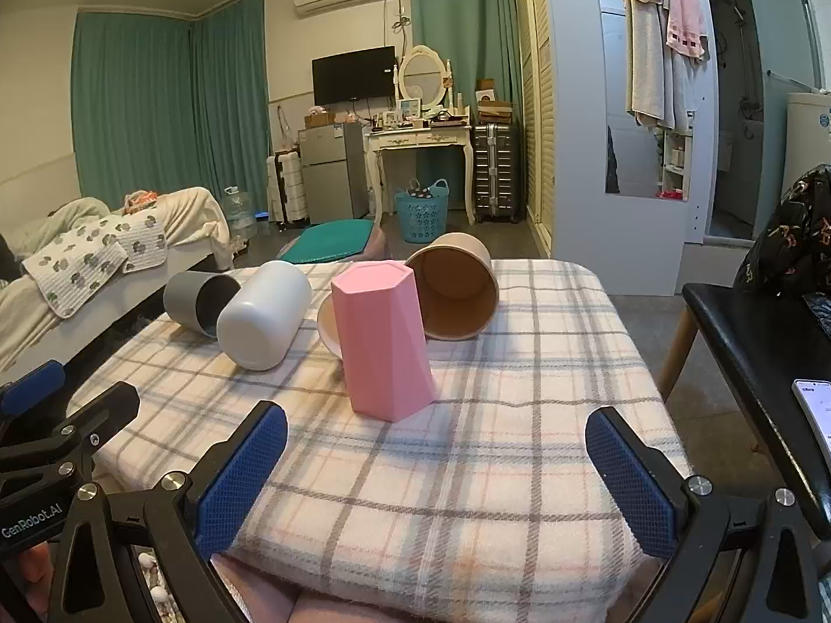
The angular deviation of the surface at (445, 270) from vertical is 1°.
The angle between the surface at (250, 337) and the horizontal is 86°.
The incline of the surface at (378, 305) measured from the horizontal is 82°.
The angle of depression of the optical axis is 29°.
